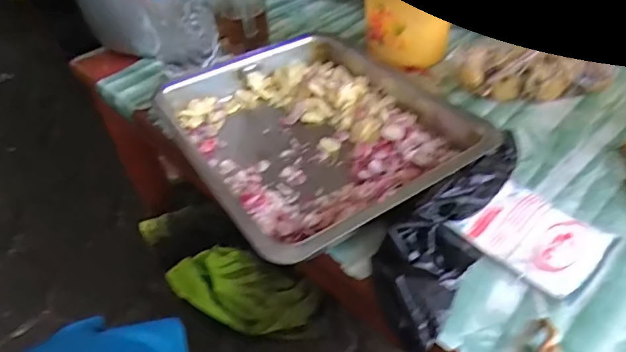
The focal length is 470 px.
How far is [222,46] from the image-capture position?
697mm

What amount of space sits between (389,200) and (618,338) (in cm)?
19.8

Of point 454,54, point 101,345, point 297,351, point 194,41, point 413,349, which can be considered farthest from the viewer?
point 297,351

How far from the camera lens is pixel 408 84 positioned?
0.59m

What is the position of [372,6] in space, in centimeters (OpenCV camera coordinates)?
(7.7, -22.0, 61.4)

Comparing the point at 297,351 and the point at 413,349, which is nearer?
the point at 413,349

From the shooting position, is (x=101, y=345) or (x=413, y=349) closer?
(x=101, y=345)

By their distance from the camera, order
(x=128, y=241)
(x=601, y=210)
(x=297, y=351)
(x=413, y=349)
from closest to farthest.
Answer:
(x=413, y=349)
(x=601, y=210)
(x=297, y=351)
(x=128, y=241)

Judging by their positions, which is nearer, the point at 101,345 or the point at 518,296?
the point at 101,345

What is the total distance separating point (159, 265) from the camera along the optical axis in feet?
2.85

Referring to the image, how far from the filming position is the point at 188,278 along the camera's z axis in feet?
2.57

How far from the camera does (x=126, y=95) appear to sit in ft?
2.12

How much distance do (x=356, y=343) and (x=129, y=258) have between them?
49.6 centimetres

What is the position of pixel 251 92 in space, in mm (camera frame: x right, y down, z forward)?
(-80, -107, 612)

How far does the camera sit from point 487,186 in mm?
418

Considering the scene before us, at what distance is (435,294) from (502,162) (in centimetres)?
14.9

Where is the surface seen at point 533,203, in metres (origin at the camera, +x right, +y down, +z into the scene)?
(0.199, 0.025, 0.428)

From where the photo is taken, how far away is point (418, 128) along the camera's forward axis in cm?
51.9

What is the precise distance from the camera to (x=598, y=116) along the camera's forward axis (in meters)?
0.54

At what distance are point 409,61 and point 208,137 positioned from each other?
10.93 inches

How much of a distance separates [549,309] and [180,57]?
54.3cm

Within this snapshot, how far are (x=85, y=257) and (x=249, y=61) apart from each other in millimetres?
539

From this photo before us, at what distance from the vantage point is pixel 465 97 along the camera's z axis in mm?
580
